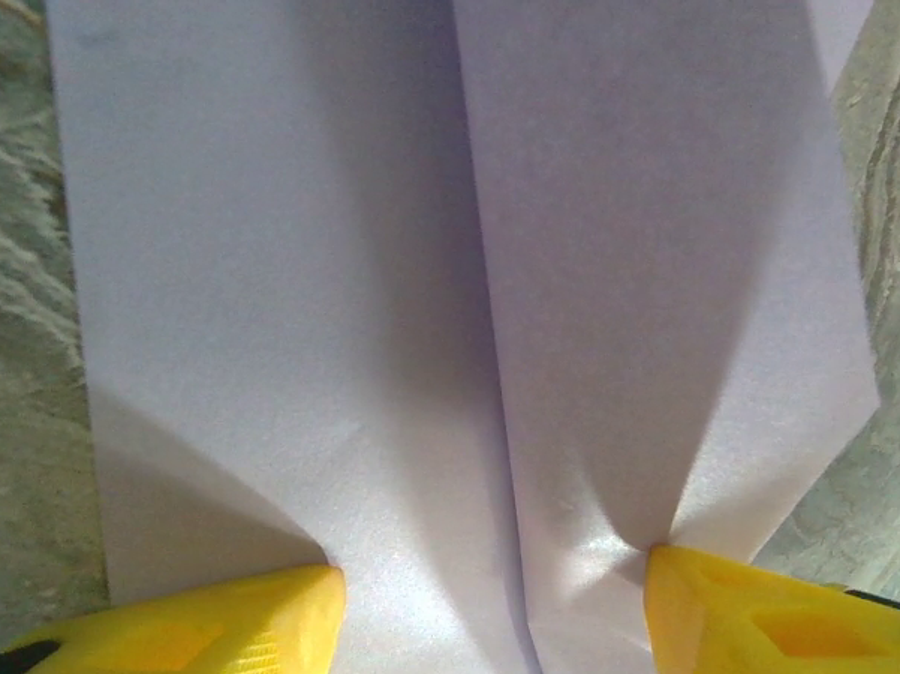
The distance from the fingertips to the paper at (294, 373) is 5 cm.
